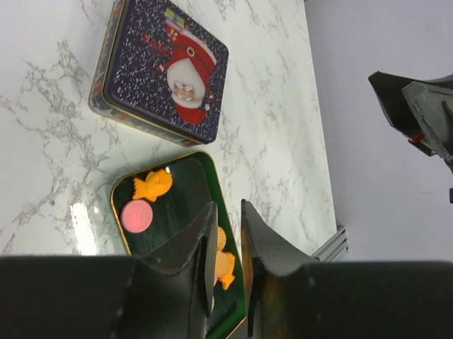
1. gap between jaw tips and the fish-shaped orange cookie @ column 158, row 183 in centimetres? Digits only.
25.7
2. Where is the Santa tin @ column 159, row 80 left-right relative to the gripper fingers, and how far in centimetres? Digits only. Use signs: + is right.
-8.6
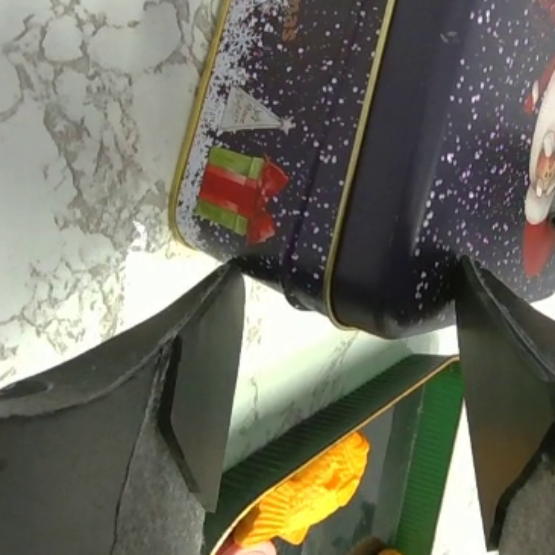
3. gap between jaw tips and the Santa tin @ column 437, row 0 in centimetres? Digits only.
6.9
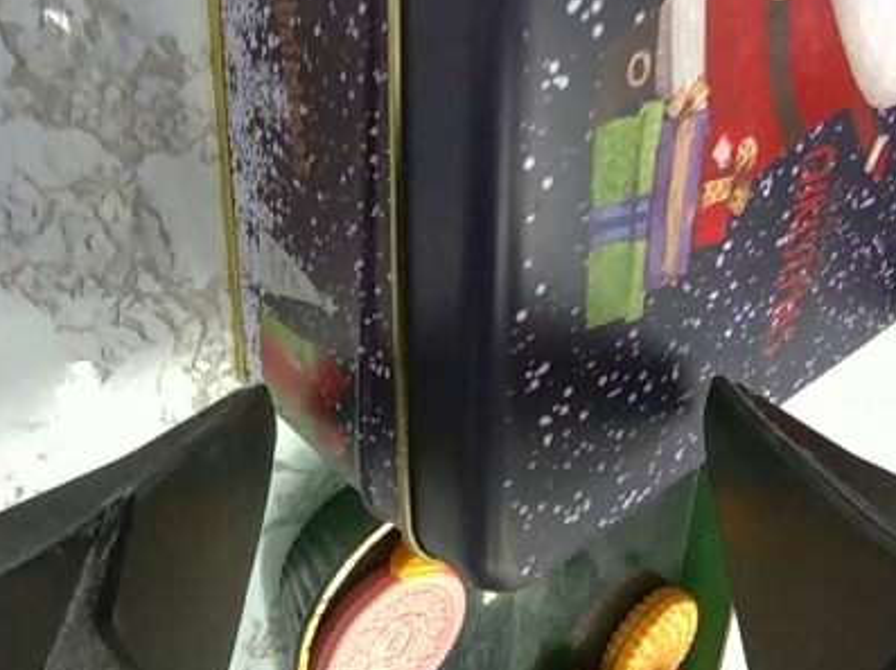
4. gap between jaw tips and the Santa tin @ column 612, row 34 in centimetres? Digits only.
7.0
